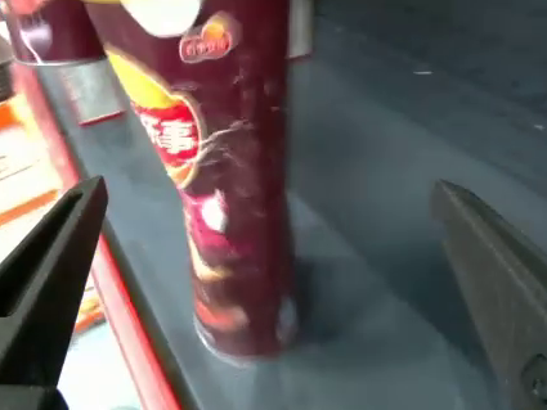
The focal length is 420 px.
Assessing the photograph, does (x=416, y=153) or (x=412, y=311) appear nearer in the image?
(x=412, y=311)

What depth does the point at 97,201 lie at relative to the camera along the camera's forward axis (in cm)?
11.2

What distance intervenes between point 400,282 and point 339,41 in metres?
0.295

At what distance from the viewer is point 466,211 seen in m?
0.109

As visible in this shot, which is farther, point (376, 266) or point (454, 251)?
point (376, 266)

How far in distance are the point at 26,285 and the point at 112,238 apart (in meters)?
0.256

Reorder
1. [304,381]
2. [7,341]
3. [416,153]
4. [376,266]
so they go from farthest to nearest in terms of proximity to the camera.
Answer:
[416,153]
[376,266]
[304,381]
[7,341]

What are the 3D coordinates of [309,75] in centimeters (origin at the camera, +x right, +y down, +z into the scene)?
(4.3, -15.7, 51.8)

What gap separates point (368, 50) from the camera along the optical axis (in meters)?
0.443

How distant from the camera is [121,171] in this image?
391 mm

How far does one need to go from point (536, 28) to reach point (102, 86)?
362 millimetres

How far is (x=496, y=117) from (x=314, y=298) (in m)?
0.207

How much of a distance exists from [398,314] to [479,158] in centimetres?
17.3

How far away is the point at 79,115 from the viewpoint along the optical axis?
0.463 m

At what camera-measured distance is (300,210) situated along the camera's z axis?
13.80 inches

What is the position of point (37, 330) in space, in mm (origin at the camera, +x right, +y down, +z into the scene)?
(-45, 24, 78)

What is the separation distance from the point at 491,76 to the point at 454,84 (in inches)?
1.31

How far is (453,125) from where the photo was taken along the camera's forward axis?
0.385 m

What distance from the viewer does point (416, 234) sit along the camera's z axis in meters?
0.330

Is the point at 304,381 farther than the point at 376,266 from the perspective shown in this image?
No

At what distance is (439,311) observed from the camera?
28.1 cm

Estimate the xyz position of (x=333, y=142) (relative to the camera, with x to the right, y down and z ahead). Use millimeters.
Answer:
(59, -61, 422)

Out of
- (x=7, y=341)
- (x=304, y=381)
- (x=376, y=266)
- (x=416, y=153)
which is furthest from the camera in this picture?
(x=416, y=153)
